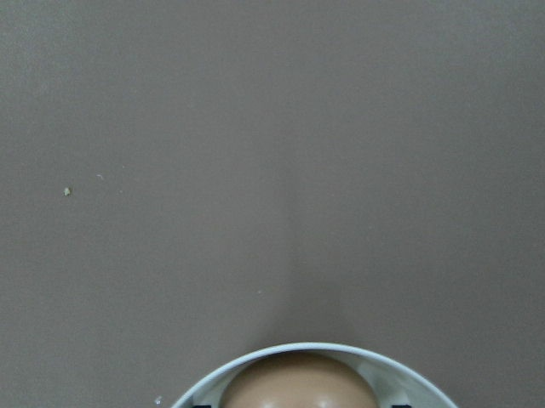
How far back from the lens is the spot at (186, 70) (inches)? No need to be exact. 7 inches.
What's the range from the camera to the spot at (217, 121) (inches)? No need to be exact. 7 inches.
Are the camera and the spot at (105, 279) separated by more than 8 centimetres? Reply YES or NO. YES.
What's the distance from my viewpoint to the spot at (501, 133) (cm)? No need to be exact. 18 centimetres.
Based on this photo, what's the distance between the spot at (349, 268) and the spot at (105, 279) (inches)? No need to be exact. 4 inches.
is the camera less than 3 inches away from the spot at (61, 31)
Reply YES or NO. NO.
